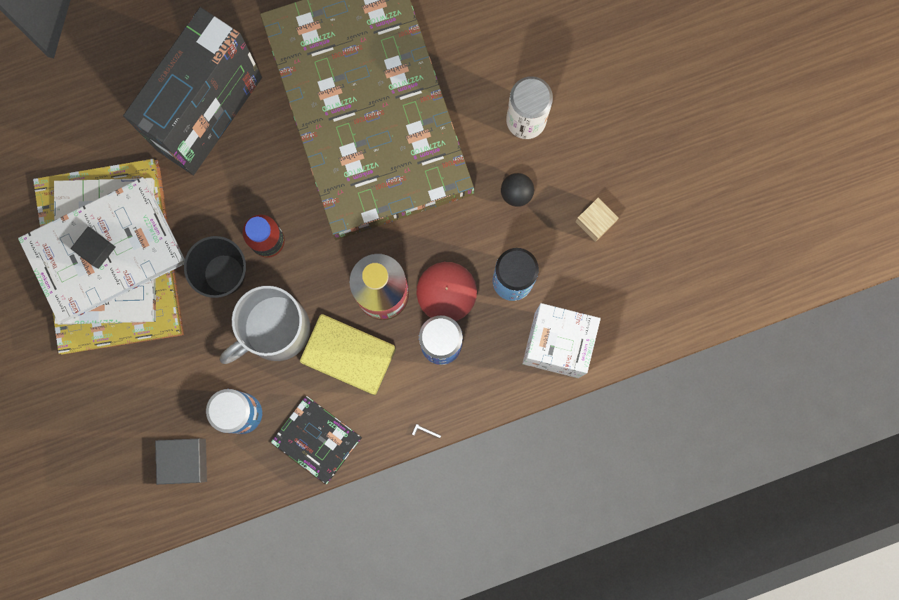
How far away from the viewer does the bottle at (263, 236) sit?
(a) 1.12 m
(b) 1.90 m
b

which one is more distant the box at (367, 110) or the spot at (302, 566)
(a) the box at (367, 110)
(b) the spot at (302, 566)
b

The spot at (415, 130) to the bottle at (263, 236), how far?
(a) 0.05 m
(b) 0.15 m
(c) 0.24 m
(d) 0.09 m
c

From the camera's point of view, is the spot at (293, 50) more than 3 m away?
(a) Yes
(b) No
b

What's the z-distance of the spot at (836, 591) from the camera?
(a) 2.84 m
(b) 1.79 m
a

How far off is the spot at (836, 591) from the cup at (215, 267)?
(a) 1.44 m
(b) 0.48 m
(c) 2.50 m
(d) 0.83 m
a

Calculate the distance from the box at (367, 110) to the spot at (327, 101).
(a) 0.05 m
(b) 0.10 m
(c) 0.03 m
a

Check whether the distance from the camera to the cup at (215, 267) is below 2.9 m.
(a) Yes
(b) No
a

